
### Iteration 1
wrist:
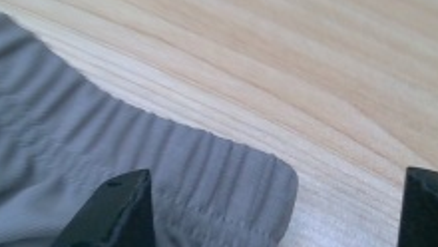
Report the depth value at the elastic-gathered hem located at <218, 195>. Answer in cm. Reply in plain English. 10.9cm from the camera.
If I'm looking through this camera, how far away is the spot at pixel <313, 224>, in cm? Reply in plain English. It's about 12.9cm away.
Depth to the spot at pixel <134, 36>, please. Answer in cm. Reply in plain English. About 16.2cm from the camera.
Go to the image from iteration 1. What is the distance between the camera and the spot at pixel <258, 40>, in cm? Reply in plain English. Estimated at 16.7cm.
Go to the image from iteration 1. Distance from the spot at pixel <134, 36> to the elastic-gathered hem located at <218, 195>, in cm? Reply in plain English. Estimated: 7.8cm.

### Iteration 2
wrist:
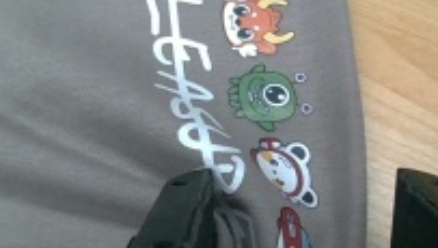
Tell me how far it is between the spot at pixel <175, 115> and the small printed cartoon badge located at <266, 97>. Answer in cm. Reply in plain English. It's about 2.2cm.
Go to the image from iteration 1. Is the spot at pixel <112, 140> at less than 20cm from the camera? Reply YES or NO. YES
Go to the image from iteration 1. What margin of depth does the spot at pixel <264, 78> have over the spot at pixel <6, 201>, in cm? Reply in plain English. The spot at pixel <264, 78> is farther by 5.2cm.

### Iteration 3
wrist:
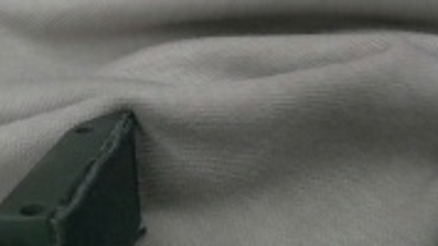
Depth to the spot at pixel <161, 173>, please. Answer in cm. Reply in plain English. The spot at pixel <161, 173> sits about 10.8cm away.
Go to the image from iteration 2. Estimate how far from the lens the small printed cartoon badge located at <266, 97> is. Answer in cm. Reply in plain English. Maybe 11.1cm.
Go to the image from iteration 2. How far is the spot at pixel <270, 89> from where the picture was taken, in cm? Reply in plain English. Roughly 11.2cm from the viewpoint.

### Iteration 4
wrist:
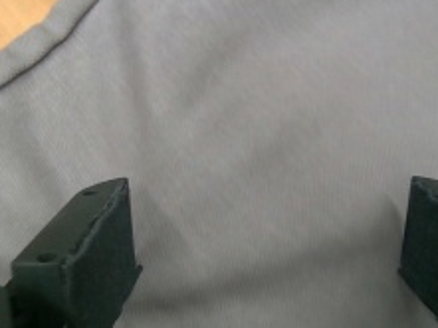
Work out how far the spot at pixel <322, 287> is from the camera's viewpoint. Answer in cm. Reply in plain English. Depth: 13.8cm.
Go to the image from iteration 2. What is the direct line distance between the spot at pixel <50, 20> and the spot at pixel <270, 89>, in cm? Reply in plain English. ~5.5cm
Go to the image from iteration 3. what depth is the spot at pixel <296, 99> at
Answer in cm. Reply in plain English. Somewhere near 9.9cm.
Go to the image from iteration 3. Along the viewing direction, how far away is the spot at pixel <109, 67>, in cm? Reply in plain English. Roughly 12.5cm from the viewpoint.
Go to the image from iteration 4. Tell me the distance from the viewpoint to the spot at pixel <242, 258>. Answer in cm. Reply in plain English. 13.8cm, roughly.
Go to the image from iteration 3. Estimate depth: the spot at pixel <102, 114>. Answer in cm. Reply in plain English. Close to 10.6cm.
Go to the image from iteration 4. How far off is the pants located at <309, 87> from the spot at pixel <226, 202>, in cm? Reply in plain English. Just about 5.1cm.
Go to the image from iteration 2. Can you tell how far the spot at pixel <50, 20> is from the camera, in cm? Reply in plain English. About 11.9cm.
